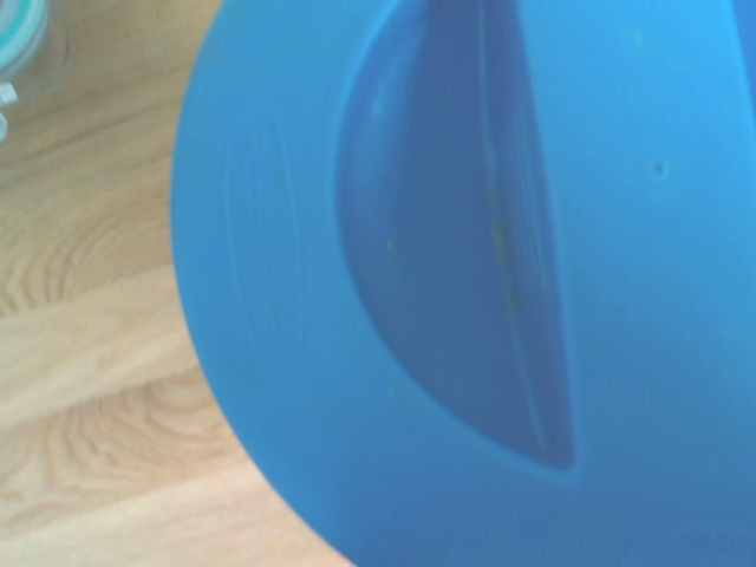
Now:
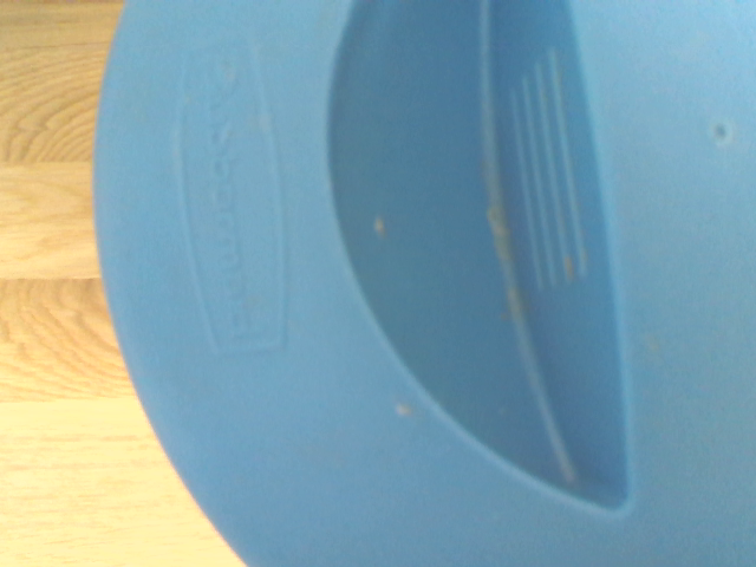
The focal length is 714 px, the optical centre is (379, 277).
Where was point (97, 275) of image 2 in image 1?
[153, 378]
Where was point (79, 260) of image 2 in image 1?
[134, 369]
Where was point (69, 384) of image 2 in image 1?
[156, 476]
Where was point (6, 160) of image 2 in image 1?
[48, 301]
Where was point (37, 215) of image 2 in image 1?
[88, 341]
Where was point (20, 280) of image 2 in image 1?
[91, 400]
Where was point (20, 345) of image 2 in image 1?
[108, 454]
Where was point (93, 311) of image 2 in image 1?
[158, 408]
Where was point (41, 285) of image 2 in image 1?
[109, 399]
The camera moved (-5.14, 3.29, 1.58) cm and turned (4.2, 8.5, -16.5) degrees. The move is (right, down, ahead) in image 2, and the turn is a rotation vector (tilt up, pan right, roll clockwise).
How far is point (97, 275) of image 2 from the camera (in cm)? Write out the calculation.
Match in image 1: (153, 378)
Lens distortion: small
With the camera's turn undone = (153, 378) rotated by (-4.2, -8.5, 16.5) degrees = (-1, 350)
Parallax in x = -1 - 97 = -98 px
Pixels from centre = -1 - 379 = -380 px
Depth = (focal length * move right - pixels from centre * move ahead) / parallax = (714 * (-5.14) - (-380) * 1.58) / (-98) = (-3669.96 - (-600.4)) / (-98) = -3069.56 / (-98) = 31.3 cm
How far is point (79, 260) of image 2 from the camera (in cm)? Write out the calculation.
Match in image 1: (134, 369)
Lens distortion: small
With the camera's turn undone = (134, 369) rotated by (-4.2, -8.5, 16.5) degrees = (-19, 335)
Parallax in x = -19 - 79 = -98 px
Pixels from centre = -19 - 379 = -398 px
Depth = (focal length * move right - pixels from centre * move ahead) / parallax = (714 * (-5.14) - (-398) * 1.58) / (-98) = (-3669.96 - (-628.84)) / (-98) = -3041.12 / (-98) = 31.0 cm
